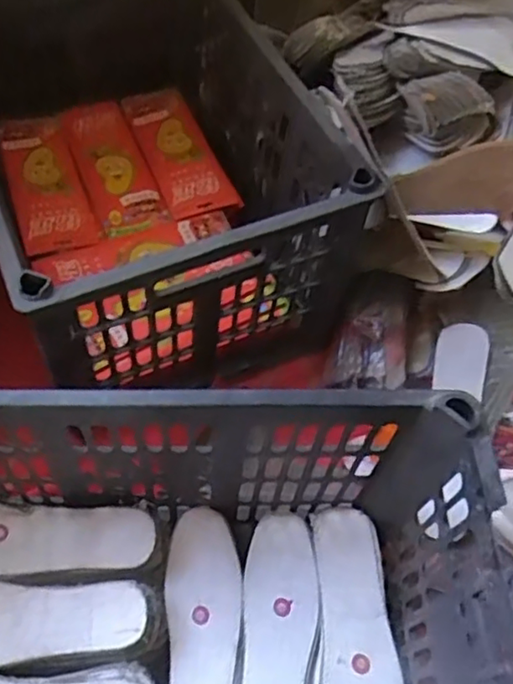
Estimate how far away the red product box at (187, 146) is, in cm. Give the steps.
Opposite edges: (152, 92), (208, 212)
Actual span ~ 18.7 cm
Span in the image = sqrt((208 - 152)**2 + (212 - 92)**2) = 132 px
Focal length ~ 620 px
Distance from the camera = focal length * actual span / span in the image = 620 * 18.7 / 132 = 87.8 cm
